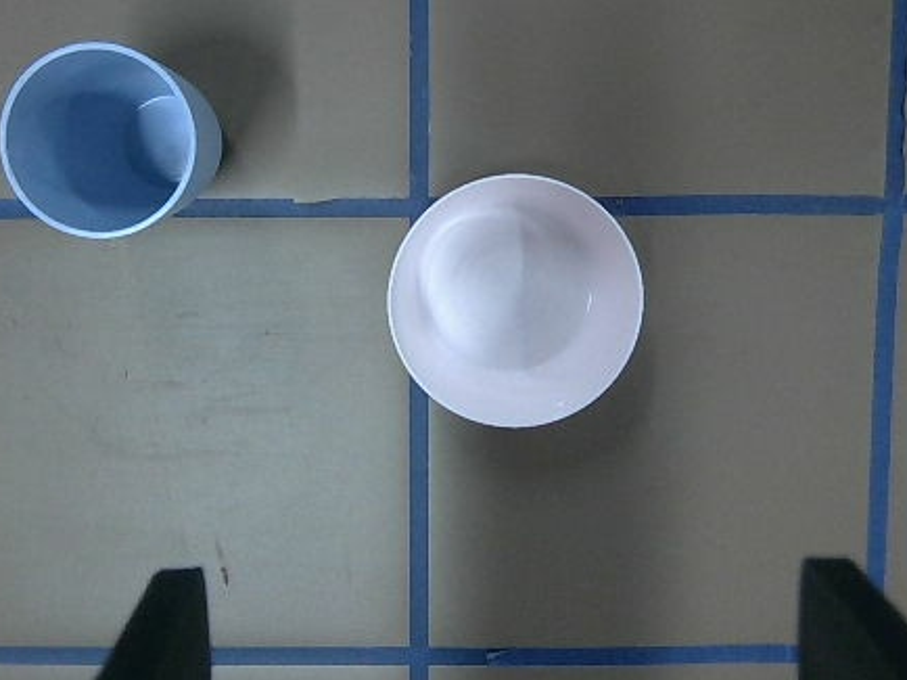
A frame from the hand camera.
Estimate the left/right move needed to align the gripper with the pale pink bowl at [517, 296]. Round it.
Close to 3 cm to the right.
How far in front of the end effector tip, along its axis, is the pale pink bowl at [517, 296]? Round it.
Approximately 33 cm.
